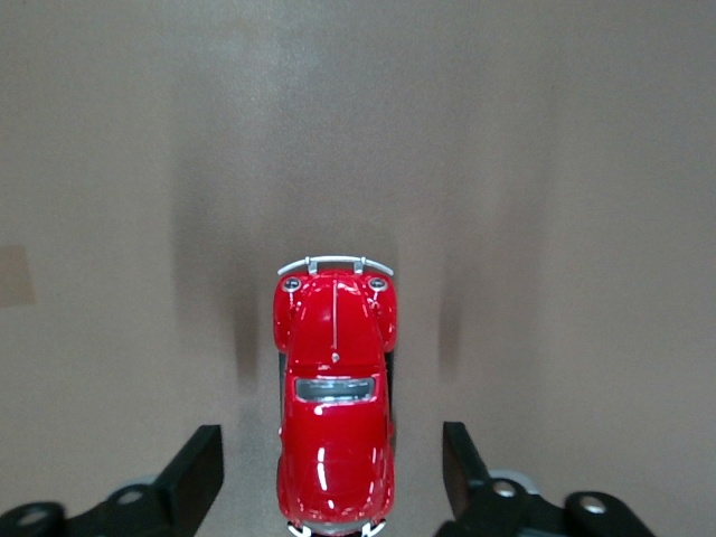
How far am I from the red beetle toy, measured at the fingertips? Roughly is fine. Around 3 cm.
